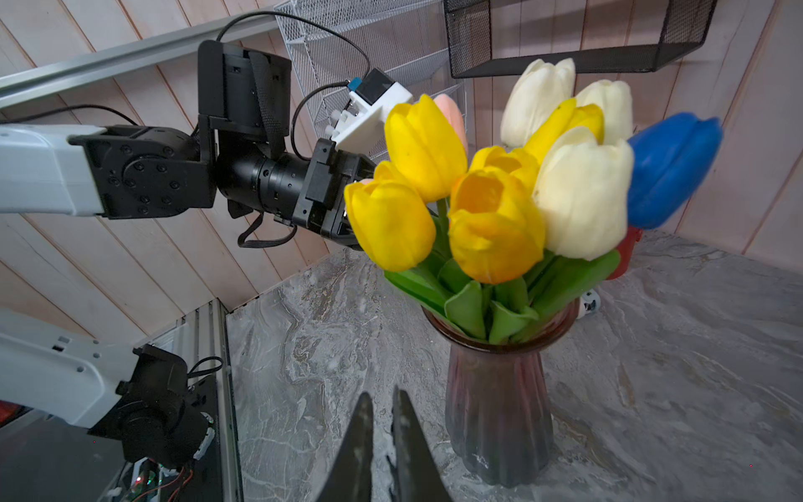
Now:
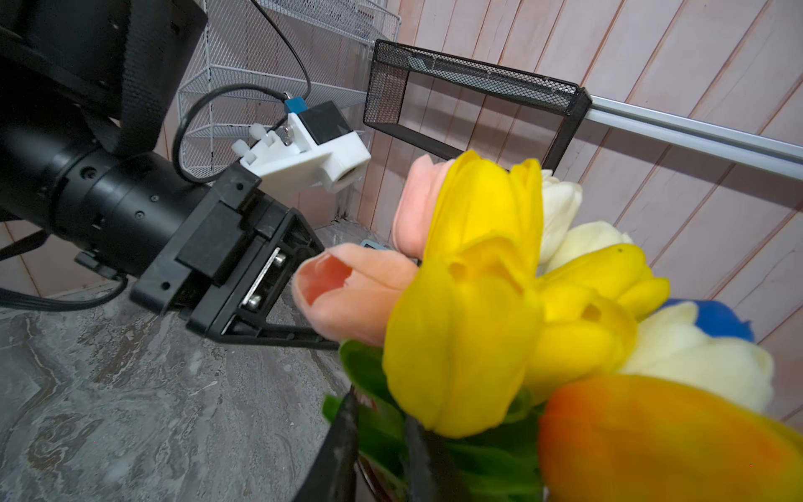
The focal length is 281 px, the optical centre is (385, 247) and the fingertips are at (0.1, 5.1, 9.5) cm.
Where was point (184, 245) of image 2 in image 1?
[307, 190]
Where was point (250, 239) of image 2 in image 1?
[339, 179]
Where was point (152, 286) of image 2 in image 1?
[299, 213]
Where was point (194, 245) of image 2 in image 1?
[311, 189]
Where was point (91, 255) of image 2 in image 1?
[278, 215]
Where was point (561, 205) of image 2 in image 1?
[539, 88]
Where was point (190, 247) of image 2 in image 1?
[309, 190]
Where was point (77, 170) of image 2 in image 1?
[262, 173]
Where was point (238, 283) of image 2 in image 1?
[339, 206]
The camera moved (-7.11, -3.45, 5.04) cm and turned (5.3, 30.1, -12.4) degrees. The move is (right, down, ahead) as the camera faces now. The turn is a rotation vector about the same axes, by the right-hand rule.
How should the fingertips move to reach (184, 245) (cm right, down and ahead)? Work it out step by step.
In image 1: (307, 190)
Lens distortion: small, but non-square pixels can throw off triangulation
Depth ≈ 11.2 cm
Right of the camera = (x - centre x) · depth / focal length = (184 - 385) · 11.2 / 281 = -8.0 cm
Down from the camera = (y - centre y) · depth / focal length = (245 - 247) · 11.2 / 281 = -0.1 cm
Offset = (right, down, depth) - fingertips = (-8.0, -0.1, 11.2) - (0.1, 5.1, 9.5) = (-8.1, -5.2, 1.7) cm
Between the fingers? no
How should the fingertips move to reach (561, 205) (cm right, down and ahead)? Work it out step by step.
In image 1: (539, 88)
Lens distortion: small
Without the rotation = (539, 88) rotated by (-5.3, -30.1, 12.4) degrees = (398, 156)
Shift in x = 398 - 561 = -163 px
Pixels from centre = 398 - 385 = 13 px
Depth = (focal length · move right - pixels from centre · move ahead) / shift = (281 · (-7.11) - 13 · 5.04) / (-163) = (-1997.91 - 65.52) / (-163) = -2063.43 / (-163) = 12.7 cm
Right of the camera = (x - centre x) · depth / focal length = (561 - 385) · 12.7 / 281 = 8.0 cm
Down from the camera = (y - centre y) · depth / focal length = (205 - 247) · 12.7 / 281 = -1.9 cm
Offset = (right, down, depth) - fingertips = (8.0, -1.9, 12.7) - (0.1, 5.1, 9.5) = (7.9, -7.0, 3.2) cm
Between the fingers? no
